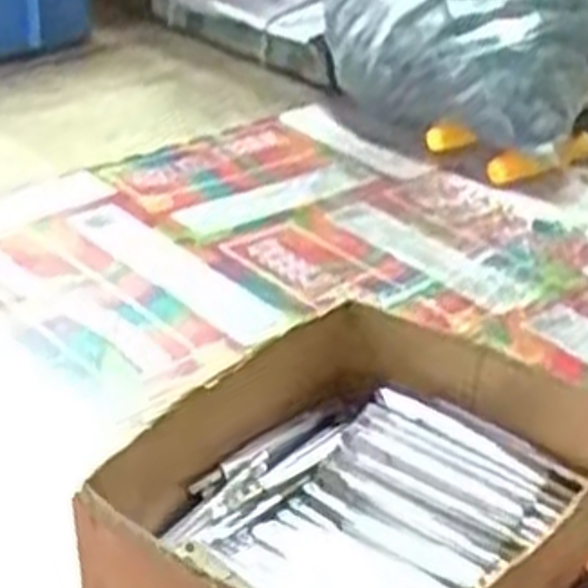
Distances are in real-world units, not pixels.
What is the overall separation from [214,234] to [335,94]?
0.639 feet

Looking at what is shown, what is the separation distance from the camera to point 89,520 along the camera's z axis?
362 mm

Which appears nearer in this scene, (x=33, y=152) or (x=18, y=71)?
(x=33, y=152)

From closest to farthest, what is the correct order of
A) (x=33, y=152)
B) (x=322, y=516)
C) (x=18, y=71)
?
1. (x=322, y=516)
2. (x=33, y=152)
3. (x=18, y=71)

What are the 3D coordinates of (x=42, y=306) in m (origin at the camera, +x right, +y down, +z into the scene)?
(-0.122, 0.006, 0.605)

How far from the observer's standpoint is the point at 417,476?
436mm

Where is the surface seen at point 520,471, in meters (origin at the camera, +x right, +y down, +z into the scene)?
(0.076, 0.060, 0.433)

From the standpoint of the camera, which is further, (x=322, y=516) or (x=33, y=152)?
(x=33, y=152)

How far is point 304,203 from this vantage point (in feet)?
2.27

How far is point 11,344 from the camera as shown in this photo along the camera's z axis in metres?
0.58

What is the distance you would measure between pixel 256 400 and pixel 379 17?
38.0 centimetres

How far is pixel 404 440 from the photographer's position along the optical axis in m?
0.45

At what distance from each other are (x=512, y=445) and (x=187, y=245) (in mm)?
255

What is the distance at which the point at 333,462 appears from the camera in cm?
44.4

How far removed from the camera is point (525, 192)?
714 mm

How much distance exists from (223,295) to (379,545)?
22.7 cm

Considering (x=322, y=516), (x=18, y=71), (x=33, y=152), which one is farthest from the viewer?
(x=18, y=71)

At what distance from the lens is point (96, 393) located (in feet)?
1.83

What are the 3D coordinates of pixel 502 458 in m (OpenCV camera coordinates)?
(0.071, 0.057, 0.436)

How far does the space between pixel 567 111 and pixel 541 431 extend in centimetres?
31.3

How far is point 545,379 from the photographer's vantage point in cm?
43.5

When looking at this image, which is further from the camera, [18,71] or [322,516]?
[18,71]

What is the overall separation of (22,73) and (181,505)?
1.605ft
